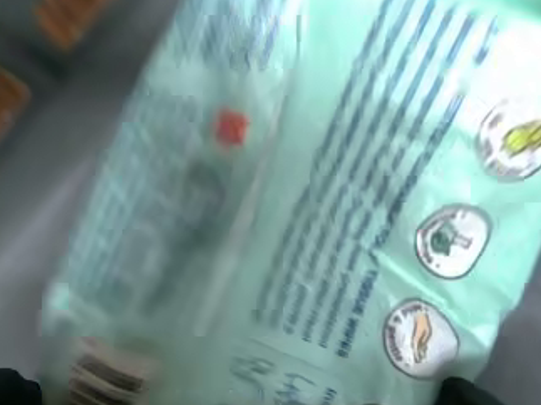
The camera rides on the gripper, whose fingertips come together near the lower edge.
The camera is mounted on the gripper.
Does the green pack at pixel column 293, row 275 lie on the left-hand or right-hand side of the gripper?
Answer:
right
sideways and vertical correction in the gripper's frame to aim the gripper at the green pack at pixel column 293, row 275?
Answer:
right: 0.4 inches / up: 0.9 inches
